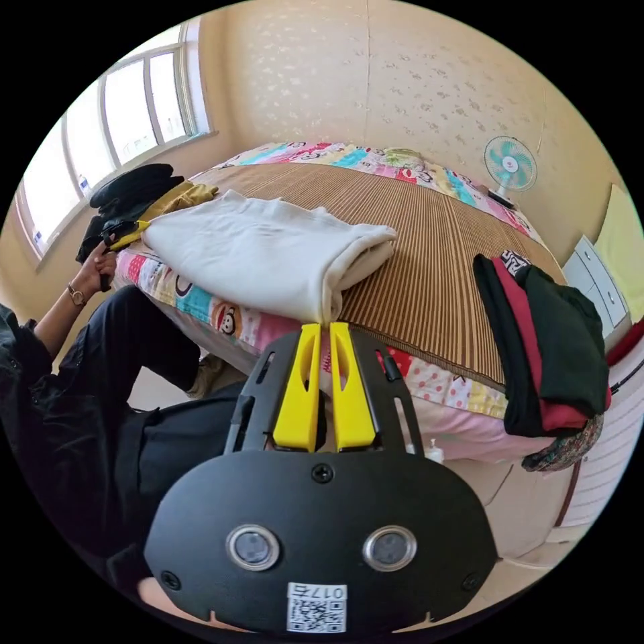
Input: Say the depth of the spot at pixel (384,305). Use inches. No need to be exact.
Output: That's 14 inches.
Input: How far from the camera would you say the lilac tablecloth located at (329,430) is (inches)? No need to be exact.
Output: I don't see the lilac tablecloth anywhere in the frame.
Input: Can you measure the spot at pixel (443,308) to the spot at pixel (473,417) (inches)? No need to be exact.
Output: Close to 9 inches.
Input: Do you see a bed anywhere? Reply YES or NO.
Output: YES.
